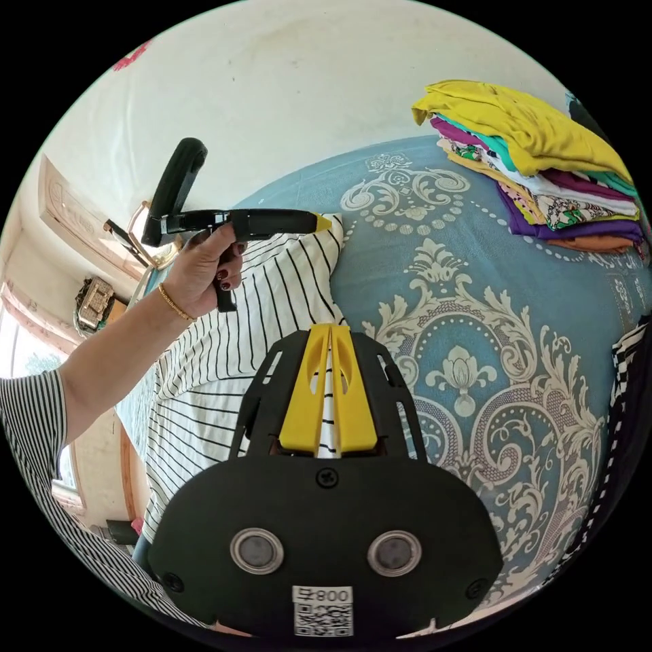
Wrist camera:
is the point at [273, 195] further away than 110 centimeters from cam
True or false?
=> false
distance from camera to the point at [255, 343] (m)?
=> 0.334 meters
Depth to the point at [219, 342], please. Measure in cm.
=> 37.9 centimeters
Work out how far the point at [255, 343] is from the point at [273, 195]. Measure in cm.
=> 66.4 centimeters
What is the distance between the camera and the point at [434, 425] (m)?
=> 0.184 meters
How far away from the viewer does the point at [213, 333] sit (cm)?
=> 40.3 centimeters
